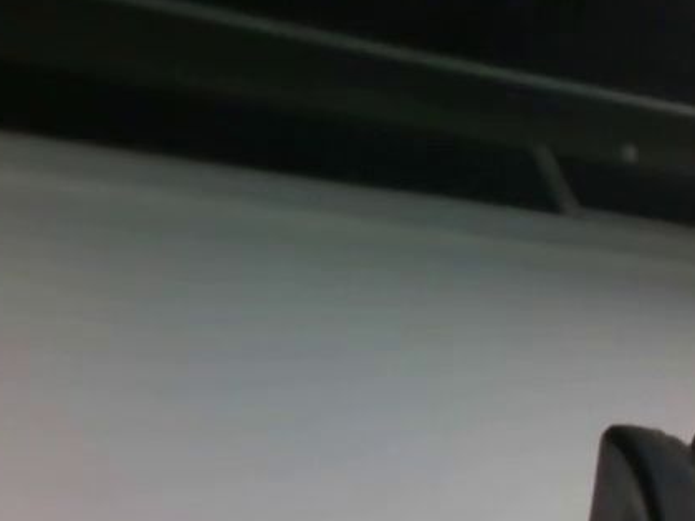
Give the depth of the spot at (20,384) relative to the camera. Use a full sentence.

Looking through the camera, the spot at (20,384) is about 39 cm away.

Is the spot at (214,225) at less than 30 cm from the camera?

no

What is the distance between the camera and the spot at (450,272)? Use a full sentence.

The range from the camera to the spot at (450,272) is 56 cm.

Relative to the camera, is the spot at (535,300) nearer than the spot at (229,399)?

no

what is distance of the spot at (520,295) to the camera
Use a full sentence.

The image puts the spot at (520,295) at a depth of 56 cm.

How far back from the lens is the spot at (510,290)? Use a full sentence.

The range from the camera to the spot at (510,290) is 56 cm.

